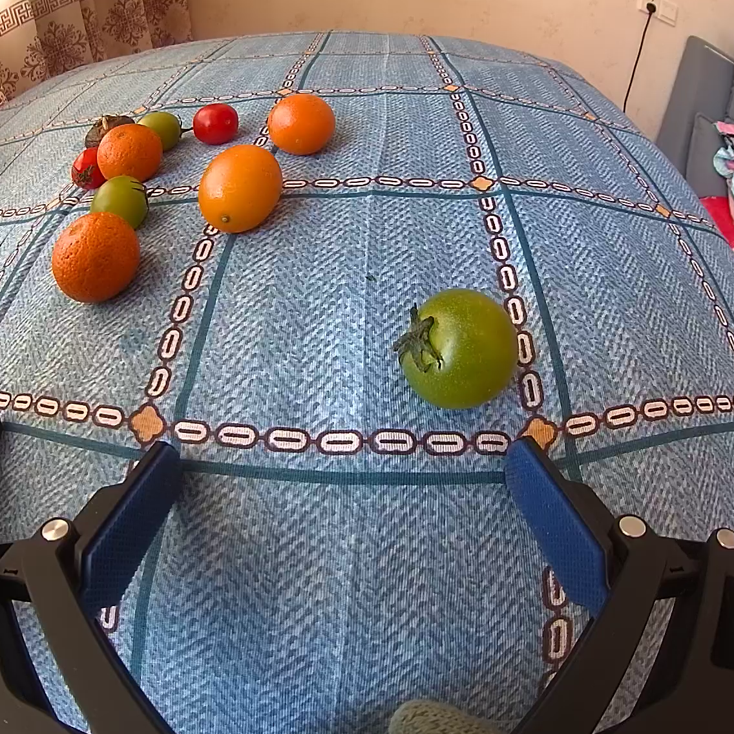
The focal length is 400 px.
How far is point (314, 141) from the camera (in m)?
0.196
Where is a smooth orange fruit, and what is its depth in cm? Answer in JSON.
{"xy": [240, 185], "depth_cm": 15.1}
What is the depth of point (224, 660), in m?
0.076
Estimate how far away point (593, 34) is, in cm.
82.8
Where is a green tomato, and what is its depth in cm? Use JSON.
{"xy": [459, 346], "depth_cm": 9.9}
